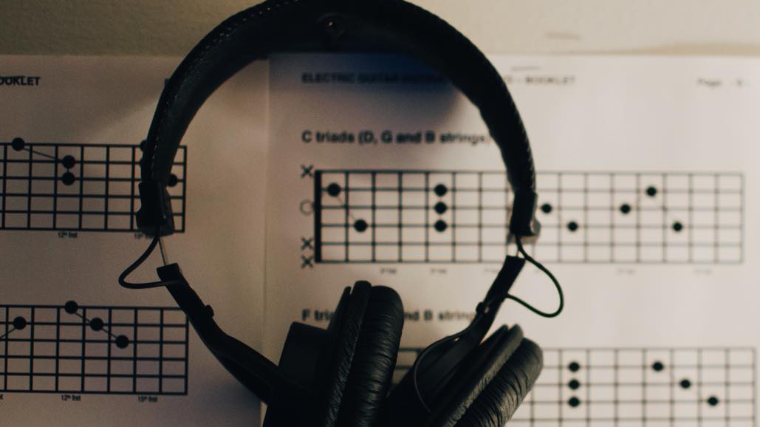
the ear cup located at (357, 415) depth estimate: 27.1 centimeters
the ear cup cushion located at (326, 405) depth estimate: 26.7 centimeters
the surface at (250, 91) depth estimate: 34.5 centimeters
the headphone headband located at (329, 35) depth estimate: 30.4 centimeters
